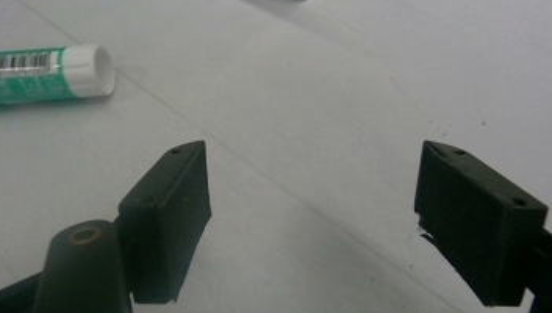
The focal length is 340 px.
which one is more distant pixel x=327, y=196 or pixel x=487, y=16
Reply in plain English. Pixel x=487, y=16 lies farther out.
Which one is less deep in the scene, pixel x=301, y=116 or pixel x=376, y=273? Reply in plain English. Should be pixel x=376, y=273.
how far between pixel x=301, y=116 and pixel x=487, y=16
Reply in plain English. They're about 0.147 m apart.
distance from camera to pixel x=207, y=232? Reply in plain English. The camera is 0.141 m from pixel x=207, y=232.
Where along the depth axis is pixel x=544, y=99, counting from the camera? Reply in plain English. Close to 0.177 m.
What's the z-distance of pixel x=93, y=52 from the camera? Reply in plain English. 0.158 m.
